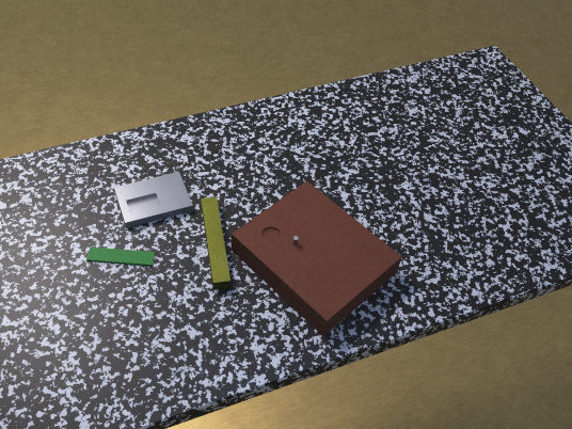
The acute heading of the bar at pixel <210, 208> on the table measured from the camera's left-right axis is 79 deg.
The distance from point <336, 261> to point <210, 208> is 22.5 cm.
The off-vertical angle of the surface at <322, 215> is 90 deg.
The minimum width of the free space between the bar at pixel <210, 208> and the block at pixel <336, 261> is 1.1 cm.
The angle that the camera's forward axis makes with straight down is 39 deg.
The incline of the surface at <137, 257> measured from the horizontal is 1 deg.
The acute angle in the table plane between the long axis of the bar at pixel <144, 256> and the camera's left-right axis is 2 deg.
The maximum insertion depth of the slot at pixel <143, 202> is 0.7 cm.
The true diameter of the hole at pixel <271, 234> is 3.0 cm.
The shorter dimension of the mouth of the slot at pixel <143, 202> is 2.6 cm.
